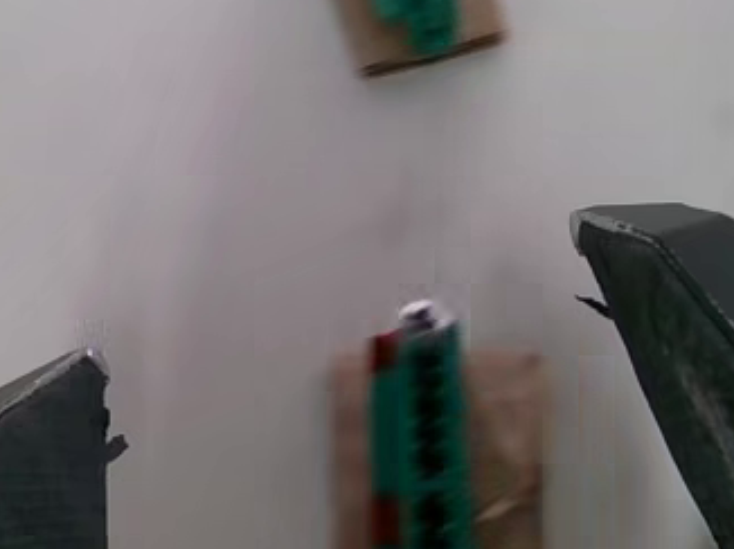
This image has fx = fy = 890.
the green terminal strip near column 431, row 502 compared to point column 381, row 145, nearer: The green terminal strip near column 431, row 502
point column 532, row 181 farther than point column 579, row 541 by: 2.6cm
deeper of point column 388, row 109 and point column 336, row 462: Point column 388, row 109
lens-to-point column 527, row 401 distance: 12.1cm
